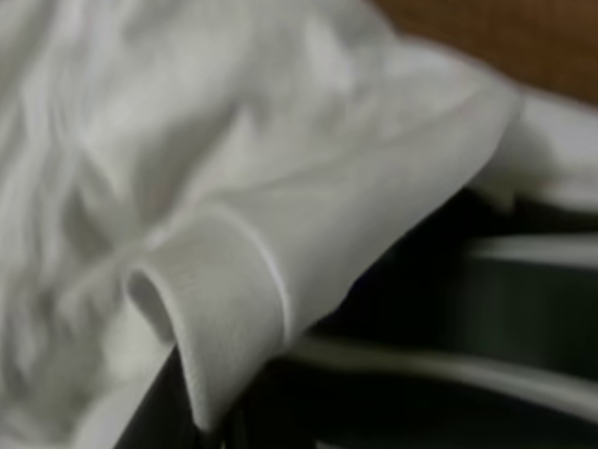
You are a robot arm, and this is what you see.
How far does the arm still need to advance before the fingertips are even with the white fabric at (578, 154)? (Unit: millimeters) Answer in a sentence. The forward offset of the white fabric at (578, 154) from the gripper's fingertips along the gripper's pointing direction is 67 millimeters.
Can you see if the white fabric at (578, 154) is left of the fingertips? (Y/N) N
